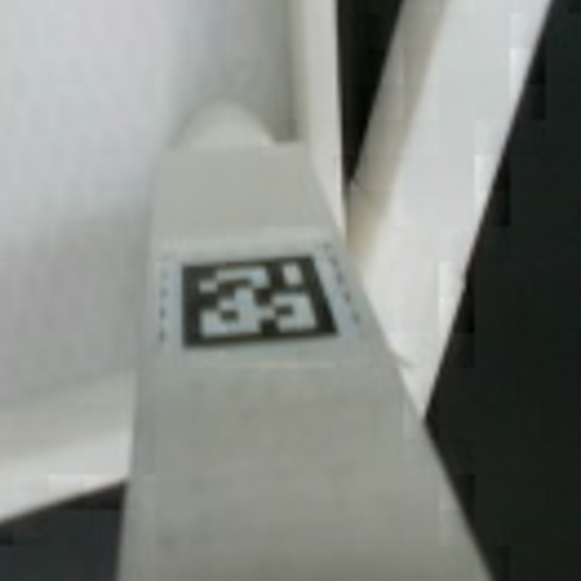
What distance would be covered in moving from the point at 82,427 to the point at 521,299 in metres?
0.119

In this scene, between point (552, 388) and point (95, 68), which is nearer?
point (95, 68)

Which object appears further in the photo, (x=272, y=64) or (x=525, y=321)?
(x=525, y=321)

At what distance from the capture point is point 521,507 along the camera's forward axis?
0.207m

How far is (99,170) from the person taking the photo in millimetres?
173

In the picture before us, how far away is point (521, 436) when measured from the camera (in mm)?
204

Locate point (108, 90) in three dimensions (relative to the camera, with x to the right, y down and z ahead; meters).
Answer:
(-0.045, -0.028, 0.171)

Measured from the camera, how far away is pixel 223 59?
17.3cm

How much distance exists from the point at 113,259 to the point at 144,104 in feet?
0.078

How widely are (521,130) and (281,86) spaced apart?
6.4 cm

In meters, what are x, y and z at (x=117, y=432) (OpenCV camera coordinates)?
(-0.043, 0.020, 0.169)

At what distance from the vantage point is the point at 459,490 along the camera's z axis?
203 mm

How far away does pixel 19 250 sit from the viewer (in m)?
0.173

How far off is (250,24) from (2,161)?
0.064m

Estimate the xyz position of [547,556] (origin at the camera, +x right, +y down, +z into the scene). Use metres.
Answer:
(0.075, 0.044, 0.211)

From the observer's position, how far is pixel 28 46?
0.166 m

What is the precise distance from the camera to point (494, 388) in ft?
0.657

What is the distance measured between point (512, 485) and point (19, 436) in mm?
136

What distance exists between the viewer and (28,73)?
0.549ft

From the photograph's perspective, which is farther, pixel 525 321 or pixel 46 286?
pixel 525 321

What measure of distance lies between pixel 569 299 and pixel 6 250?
151 mm
